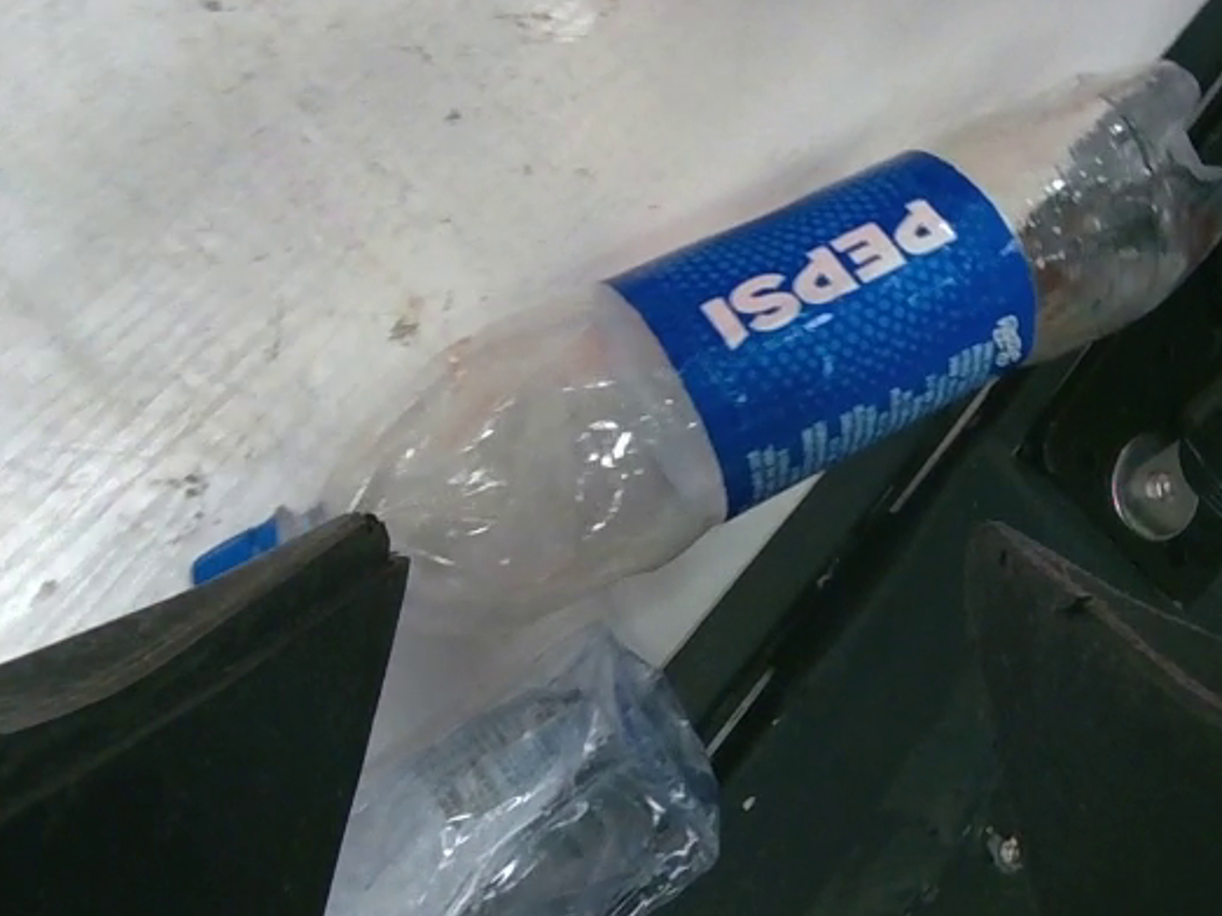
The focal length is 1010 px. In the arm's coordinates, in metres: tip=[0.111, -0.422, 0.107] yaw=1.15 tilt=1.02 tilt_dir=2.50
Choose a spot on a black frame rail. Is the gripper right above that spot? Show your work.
Black frame rail: pixel (940, 622)
Going straight down, the gripper lands at: (604, 534)
Offset right in the picture ≈ 0.101 m
Offset up in the picture ≈ -0.024 m
Picture right, in the arm's axes = (cos(yaw), sin(yaw)) = (cos(1.15), sin(1.15)) = (0.408, 0.913)
Picture up, in the arm's axes = (-sin(yaw), cos(yaw)) = (-0.913, 0.408)
Move = offset right × picture right + offset up × picture up = 0.101 × (0.408, 0.913) + (-0.024) × (-0.913, 0.408) = (0.063, 0.082) m
Goal = tip + move = (0.111, -0.422) + (0.063, 0.082) = (0.174, -0.340) m
Distance to move = √(0.063² + 0.082²) = 0.103 m
Lined up (within 0.02 m)? 0.103 ≥ 0.02, so no
